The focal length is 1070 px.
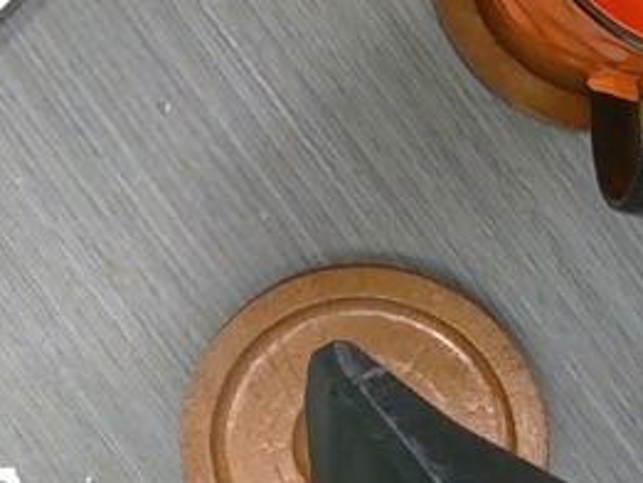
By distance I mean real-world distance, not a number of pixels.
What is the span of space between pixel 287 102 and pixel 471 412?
0.11 m

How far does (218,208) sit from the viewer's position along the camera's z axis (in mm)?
332

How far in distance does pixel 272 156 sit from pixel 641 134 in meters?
0.12

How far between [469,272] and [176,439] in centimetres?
10.5

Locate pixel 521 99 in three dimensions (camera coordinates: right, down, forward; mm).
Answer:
(56, -41, 320)

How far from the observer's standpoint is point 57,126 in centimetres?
33.0

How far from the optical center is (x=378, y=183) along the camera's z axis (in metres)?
0.33

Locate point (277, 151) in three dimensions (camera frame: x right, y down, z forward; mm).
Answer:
(-15, -28, 331)

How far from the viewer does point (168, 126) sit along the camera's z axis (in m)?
0.33

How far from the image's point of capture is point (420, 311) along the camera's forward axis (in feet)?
1.08

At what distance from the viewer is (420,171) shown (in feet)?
1.09

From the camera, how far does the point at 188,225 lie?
0.33 metres

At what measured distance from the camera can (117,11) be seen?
32.6cm

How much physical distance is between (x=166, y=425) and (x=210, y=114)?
0.327 feet

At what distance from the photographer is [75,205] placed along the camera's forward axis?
1.089 ft

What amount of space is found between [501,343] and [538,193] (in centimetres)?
4.6

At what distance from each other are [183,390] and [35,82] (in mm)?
109

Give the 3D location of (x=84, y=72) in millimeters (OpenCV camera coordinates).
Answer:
(-75, -53, 328)
